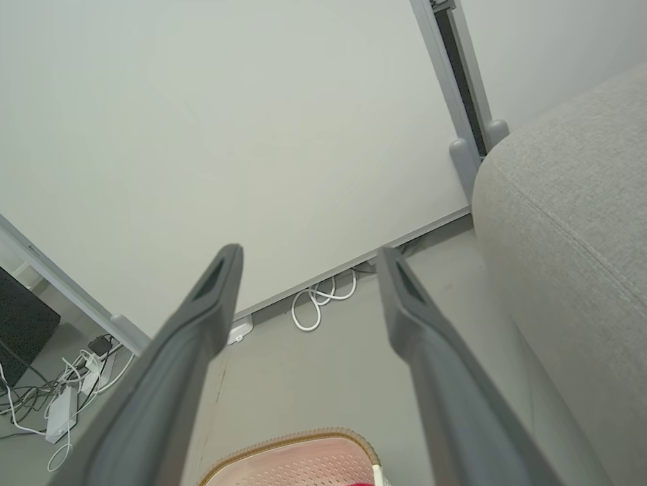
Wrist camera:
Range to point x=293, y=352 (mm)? 807 mm
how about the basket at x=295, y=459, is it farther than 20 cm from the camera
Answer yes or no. yes
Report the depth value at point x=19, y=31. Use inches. 21.0 in
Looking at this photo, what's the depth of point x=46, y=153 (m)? 0.647 m
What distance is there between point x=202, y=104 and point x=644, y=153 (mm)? 631 mm
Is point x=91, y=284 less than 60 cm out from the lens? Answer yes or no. no
